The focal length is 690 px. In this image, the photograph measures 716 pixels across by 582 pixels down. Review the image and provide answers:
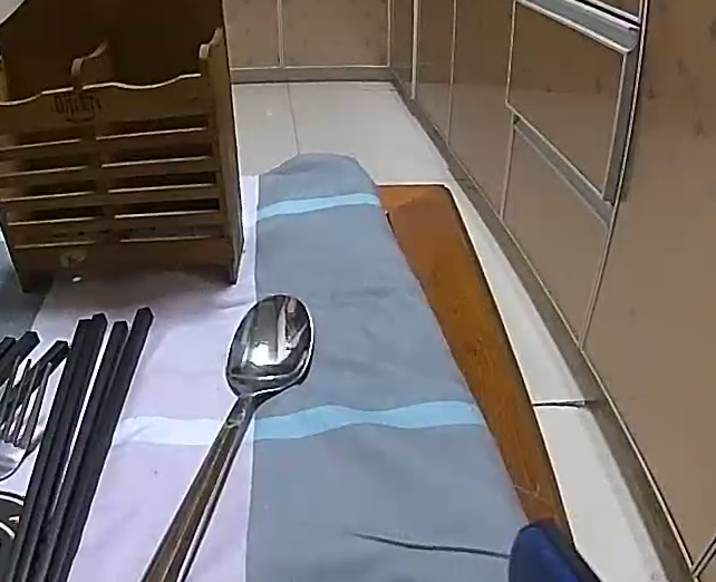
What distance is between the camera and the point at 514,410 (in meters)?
0.31

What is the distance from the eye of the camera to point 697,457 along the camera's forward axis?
2.212 feet

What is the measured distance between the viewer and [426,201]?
0.50m

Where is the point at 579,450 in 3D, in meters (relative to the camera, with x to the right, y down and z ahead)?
(0.309, 0.211, 0.890)

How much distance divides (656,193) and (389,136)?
1.20 m

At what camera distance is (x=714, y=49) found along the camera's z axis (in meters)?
0.60

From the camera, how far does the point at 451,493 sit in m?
0.25

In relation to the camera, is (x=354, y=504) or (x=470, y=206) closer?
(x=354, y=504)

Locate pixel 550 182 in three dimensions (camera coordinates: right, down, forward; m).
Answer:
(0.315, -0.176, 1.077)

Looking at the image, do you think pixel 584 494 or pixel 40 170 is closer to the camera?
pixel 40 170

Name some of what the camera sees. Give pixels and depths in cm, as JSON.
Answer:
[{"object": "steel spoon", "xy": [224, 457], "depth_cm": 27.3}, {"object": "brown slatted wooden utensil holder", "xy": [109, 167], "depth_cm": 35.4}, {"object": "cloth-covered seat", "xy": [371, 503], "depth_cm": 24.9}, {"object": "steel fork", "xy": [3, 436], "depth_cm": 28.3}]

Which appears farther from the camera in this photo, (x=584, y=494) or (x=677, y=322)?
(x=584, y=494)

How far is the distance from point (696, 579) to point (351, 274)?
0.56 meters

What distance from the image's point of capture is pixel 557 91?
98.2 cm

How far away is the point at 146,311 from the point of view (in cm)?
36.7

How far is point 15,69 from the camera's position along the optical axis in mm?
369

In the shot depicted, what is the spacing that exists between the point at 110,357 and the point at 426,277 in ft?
0.61

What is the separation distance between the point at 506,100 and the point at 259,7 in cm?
128.2
